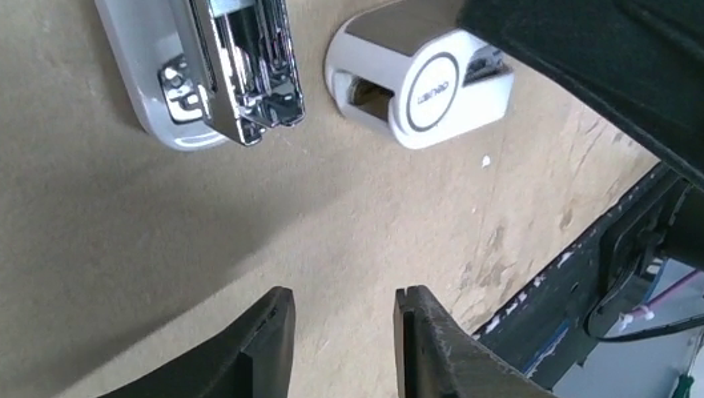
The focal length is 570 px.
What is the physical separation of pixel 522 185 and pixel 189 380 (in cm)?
20.4

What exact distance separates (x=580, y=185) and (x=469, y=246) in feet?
0.34

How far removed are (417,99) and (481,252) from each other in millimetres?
131

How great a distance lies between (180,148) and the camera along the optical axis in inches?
4.77

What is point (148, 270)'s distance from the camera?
5.48 inches

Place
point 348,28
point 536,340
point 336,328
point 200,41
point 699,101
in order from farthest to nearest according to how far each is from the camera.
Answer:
point 536,340 → point 336,328 → point 348,28 → point 699,101 → point 200,41

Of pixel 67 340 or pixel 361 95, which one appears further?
pixel 361 95

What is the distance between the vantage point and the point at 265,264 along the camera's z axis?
0.17m

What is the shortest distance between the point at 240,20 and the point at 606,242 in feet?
1.05

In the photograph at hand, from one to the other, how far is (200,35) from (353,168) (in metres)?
0.08

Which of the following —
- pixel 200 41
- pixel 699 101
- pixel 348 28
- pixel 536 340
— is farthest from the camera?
pixel 536 340

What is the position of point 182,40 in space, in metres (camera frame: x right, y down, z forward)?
(-0.030, -0.028, 0.103)

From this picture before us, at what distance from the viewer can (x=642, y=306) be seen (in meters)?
0.45

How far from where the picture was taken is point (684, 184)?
0.40m

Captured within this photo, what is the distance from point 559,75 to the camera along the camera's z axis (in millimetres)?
136

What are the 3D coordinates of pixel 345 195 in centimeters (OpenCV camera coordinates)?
(-0.2, -0.1, 17.7)

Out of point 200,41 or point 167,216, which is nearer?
point 200,41

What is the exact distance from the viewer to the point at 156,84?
113mm

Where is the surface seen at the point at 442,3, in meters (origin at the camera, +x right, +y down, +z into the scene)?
(0.025, -0.053, 0.154)

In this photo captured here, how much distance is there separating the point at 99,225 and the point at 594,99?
116 millimetres

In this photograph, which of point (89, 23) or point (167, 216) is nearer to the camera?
point (89, 23)

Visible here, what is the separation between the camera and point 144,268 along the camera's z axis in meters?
0.14

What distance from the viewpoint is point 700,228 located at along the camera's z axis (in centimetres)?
38.1
